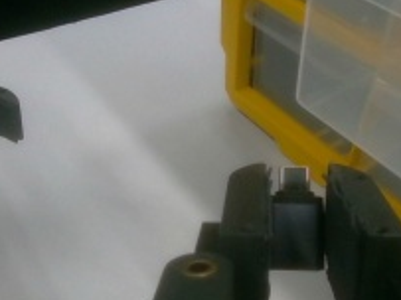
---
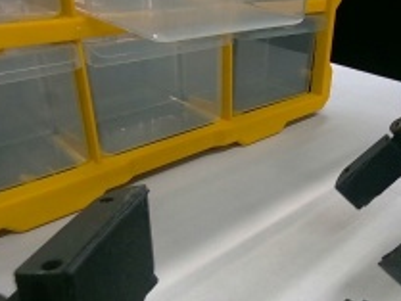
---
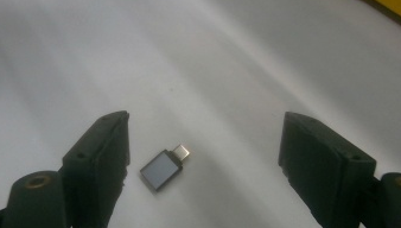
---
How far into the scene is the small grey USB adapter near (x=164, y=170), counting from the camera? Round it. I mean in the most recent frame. 13 cm
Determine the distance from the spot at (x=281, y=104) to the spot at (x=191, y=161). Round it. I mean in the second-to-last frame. 11 cm
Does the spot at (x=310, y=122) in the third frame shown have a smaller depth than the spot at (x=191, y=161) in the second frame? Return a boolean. True
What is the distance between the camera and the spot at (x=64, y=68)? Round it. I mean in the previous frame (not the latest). 26 cm
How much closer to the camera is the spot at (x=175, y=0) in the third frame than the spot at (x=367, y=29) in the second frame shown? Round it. 91 cm
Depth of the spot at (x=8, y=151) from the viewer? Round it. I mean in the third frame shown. 14 cm
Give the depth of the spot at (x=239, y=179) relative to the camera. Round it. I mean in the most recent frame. 14 cm
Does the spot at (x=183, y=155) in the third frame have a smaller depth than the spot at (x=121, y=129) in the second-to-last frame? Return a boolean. True
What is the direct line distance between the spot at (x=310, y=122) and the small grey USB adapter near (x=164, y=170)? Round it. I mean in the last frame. 8 cm
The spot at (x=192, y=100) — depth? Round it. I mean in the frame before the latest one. 35 cm
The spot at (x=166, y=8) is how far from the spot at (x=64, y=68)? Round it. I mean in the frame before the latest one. 9 cm
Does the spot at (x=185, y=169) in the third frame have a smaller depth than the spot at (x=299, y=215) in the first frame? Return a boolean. False
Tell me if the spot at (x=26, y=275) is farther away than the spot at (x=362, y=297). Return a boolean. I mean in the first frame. True
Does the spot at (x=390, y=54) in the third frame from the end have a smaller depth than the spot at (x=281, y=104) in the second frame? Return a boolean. True
